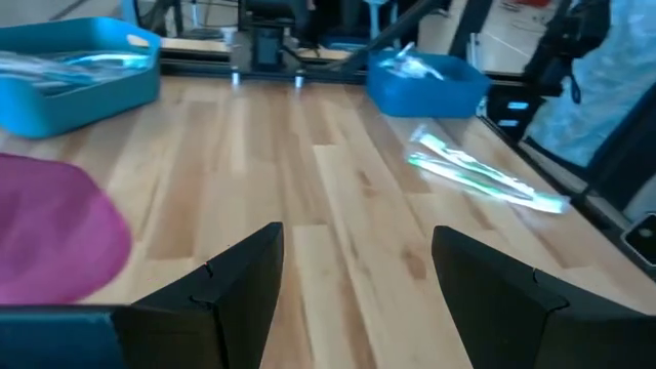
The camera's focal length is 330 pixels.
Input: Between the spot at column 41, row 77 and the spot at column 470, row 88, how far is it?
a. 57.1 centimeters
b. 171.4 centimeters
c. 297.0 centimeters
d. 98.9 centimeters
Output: a
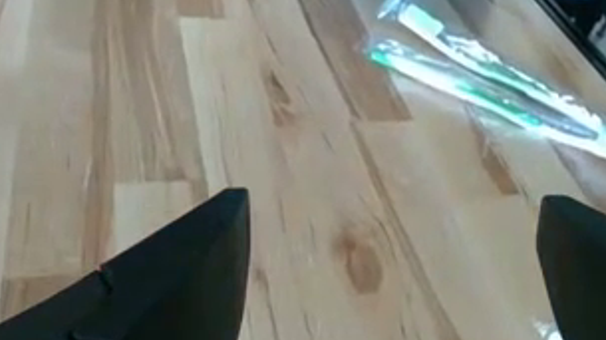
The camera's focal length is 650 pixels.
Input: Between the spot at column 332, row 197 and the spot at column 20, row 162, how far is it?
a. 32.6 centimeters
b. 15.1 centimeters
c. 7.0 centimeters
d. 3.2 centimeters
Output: b
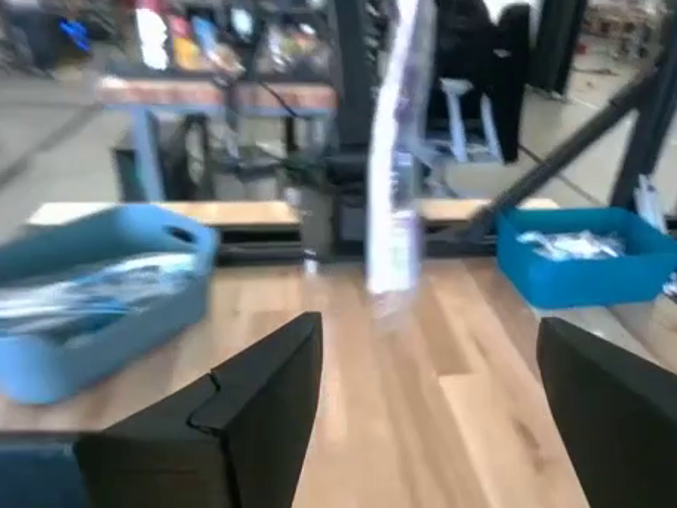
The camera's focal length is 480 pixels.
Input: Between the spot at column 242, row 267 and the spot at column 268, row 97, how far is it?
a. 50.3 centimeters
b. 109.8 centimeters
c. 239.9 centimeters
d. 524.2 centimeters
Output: b
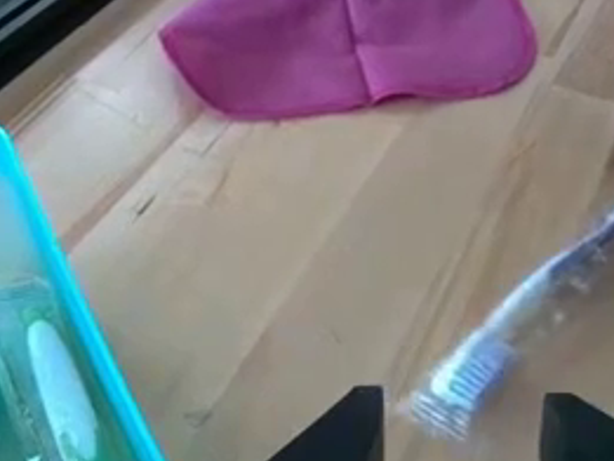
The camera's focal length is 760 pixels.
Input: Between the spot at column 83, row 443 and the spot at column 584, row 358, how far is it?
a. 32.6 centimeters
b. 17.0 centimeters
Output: b
